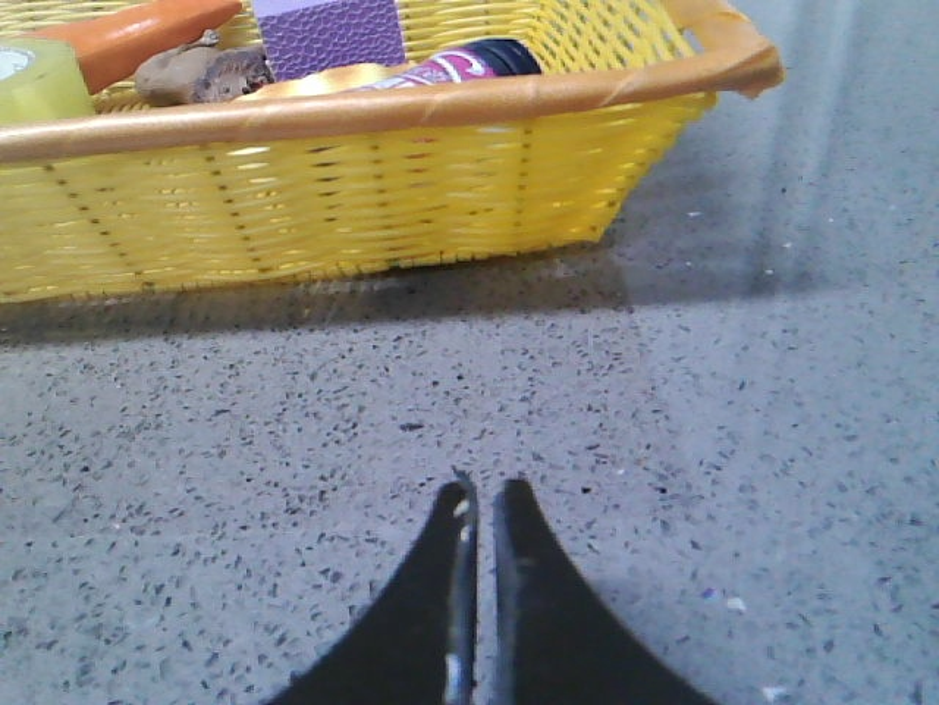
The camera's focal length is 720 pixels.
If you subtract the horizontal image position of the carrot from that of the purple block at (311, 35), measured from the left edge, is the result positive? Return JSON.
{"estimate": "yes"}
To lose sight of the tape as quickly as possible by panning, which way should the camera go, left or right? Return JSON.
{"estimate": "right"}
If the robot's leftward approach in the camera view was meant to end in line with the purple block at (311, 35), which error did it make, stopped short or overshot? Return JSON.
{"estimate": "stopped short"}
If the wrist turned the camera away from the carrot, would it be turning left or right? Return JSON.
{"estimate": "right"}
Does dragging the tape leftward take it away from the middle of the image? Return JSON.
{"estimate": "yes"}
